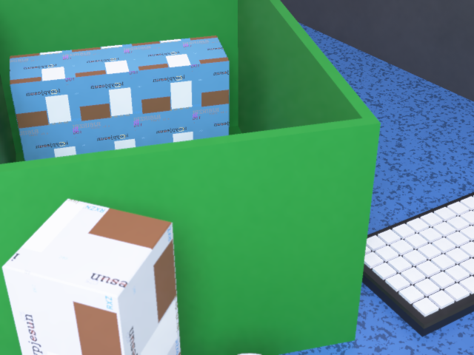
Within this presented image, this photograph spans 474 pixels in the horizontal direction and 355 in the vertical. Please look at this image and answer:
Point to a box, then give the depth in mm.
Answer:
(120, 96), 772 mm

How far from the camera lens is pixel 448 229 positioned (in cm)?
76.5

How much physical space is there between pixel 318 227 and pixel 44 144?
343 millimetres

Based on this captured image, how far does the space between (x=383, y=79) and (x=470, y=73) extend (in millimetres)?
126

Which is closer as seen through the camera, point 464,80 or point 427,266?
point 427,266

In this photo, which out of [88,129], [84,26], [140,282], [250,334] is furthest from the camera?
[84,26]

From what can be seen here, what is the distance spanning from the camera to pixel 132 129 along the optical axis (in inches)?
31.45

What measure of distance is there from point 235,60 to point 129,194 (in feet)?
1.429

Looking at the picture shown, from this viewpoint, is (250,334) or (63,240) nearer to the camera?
(63,240)

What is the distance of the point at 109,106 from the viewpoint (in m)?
0.776

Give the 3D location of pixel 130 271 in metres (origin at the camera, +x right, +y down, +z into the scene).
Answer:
(-0.058, 0.052, 0.413)

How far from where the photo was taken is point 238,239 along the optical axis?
0.566m

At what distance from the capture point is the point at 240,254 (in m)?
0.574

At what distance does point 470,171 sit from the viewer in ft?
2.904

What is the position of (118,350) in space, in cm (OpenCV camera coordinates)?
(-6.7, 9.7, 42.1)

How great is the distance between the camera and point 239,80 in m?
0.928

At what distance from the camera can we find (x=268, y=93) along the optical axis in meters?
0.799

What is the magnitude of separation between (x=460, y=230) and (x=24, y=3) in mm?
524
